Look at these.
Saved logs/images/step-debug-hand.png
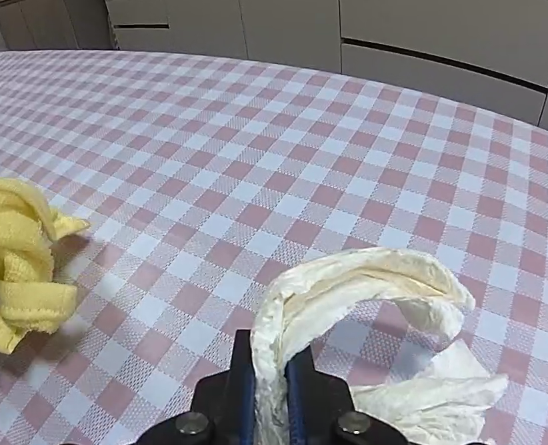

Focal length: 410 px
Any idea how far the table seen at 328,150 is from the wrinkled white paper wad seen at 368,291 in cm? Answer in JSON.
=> {"result_cm": 14.7}
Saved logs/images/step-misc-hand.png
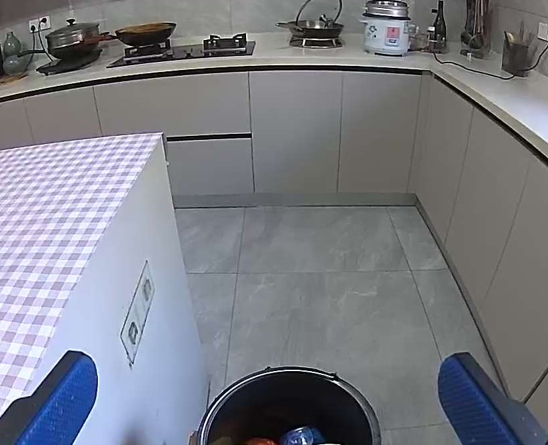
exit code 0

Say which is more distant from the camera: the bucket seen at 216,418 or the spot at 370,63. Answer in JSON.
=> {"result": "spot at 370,63"}
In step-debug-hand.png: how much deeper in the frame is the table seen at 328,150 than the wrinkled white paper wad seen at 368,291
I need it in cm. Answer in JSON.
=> {"result_cm": 13.3}
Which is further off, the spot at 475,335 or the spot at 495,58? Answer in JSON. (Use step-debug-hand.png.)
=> {"result": "spot at 495,58"}
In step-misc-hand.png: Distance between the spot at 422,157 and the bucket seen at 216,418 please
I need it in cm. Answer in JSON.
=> {"result_cm": 174.2}
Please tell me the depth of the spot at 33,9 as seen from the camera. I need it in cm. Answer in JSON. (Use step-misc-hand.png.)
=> {"result_cm": 198.3}
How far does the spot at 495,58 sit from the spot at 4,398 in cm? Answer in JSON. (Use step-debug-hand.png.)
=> {"result_cm": 143.1}
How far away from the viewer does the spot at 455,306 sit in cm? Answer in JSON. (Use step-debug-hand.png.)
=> {"result_cm": 12.4}
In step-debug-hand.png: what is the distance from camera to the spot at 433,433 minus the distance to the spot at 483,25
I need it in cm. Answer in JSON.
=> {"result_cm": -96.7}
